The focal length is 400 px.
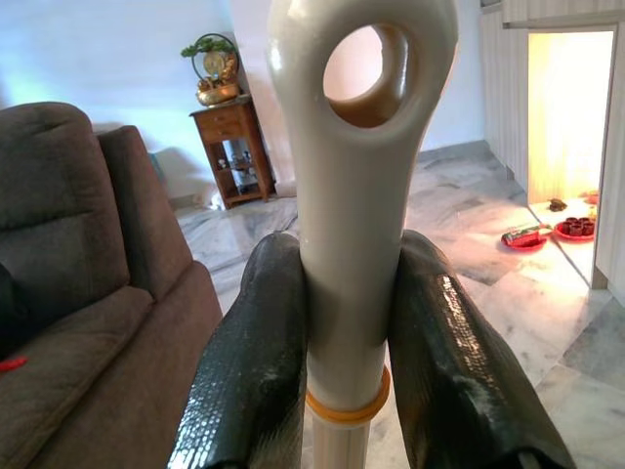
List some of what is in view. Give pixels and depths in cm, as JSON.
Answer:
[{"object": "cream broom handle", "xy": [356, 194], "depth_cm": 6.8}]

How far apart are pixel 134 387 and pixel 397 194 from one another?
913mm

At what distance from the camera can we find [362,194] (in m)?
0.068

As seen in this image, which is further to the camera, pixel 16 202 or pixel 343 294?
pixel 16 202

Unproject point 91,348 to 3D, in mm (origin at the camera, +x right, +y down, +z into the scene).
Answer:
(-438, 223, 775)

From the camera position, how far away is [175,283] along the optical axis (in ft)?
3.368

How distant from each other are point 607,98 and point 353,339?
1.364 meters

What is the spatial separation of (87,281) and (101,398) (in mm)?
236

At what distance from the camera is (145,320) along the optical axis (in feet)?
2.925

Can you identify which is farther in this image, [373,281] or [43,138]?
[43,138]

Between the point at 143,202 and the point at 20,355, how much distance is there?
39.0cm

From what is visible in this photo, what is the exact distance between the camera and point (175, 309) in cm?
97.9

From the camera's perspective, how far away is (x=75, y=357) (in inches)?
29.86

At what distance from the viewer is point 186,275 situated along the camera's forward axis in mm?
1070

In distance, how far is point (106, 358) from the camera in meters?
0.791

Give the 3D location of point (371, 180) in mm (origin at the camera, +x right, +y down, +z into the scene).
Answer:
(9, -9, 67)

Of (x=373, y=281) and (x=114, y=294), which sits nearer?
(x=373, y=281)

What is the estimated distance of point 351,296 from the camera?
7.8 cm
